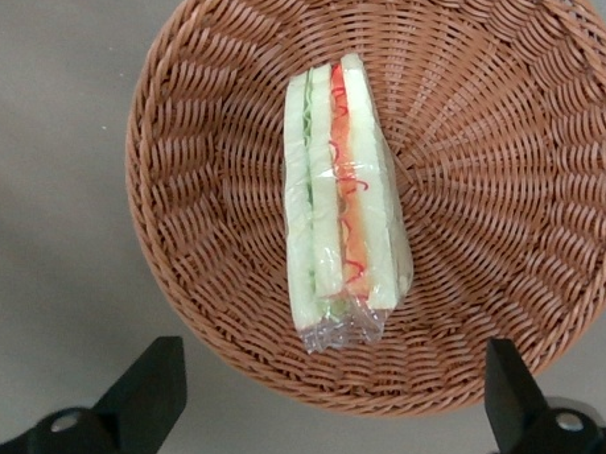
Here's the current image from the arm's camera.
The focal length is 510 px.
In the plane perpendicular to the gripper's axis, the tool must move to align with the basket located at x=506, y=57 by 0.090 meters to the right and 0.102 meters up.
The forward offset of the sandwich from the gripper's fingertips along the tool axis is 0.086 meters.
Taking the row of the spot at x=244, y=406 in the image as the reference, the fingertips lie above it.
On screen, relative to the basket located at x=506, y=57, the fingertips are lower.
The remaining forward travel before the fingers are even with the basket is 0.162 meters.
